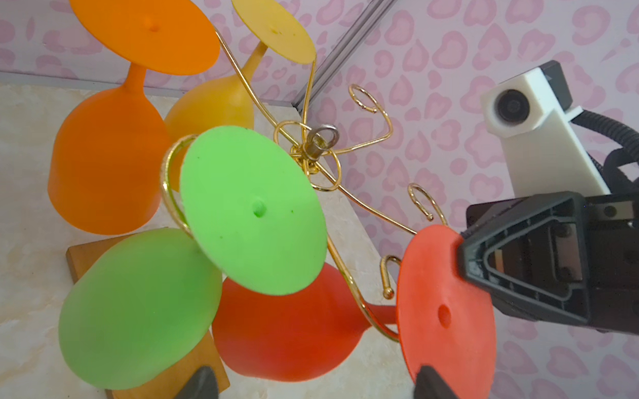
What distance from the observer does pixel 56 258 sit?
390mm

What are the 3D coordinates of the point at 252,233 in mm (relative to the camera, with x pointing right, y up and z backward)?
(-28, -13, -140)

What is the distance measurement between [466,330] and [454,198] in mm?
646

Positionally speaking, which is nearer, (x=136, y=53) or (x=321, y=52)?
(x=136, y=53)

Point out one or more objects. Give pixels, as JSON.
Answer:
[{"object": "red bowl", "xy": [286, 334]}]

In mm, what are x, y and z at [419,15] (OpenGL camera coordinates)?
(218, 379, -749)

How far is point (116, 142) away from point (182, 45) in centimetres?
8.3

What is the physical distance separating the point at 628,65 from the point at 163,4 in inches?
28.01

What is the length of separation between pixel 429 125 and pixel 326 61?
302mm

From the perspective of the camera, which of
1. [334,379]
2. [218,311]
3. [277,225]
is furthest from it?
[334,379]

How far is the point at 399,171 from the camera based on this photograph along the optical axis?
0.832 m

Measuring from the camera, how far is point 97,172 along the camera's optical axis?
235 mm

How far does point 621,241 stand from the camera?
184mm

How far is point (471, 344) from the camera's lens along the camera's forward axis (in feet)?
0.529

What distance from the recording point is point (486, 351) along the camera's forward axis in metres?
0.166

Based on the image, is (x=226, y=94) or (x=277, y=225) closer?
(x=277, y=225)

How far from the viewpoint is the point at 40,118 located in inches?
18.04

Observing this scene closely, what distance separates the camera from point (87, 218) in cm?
26.0
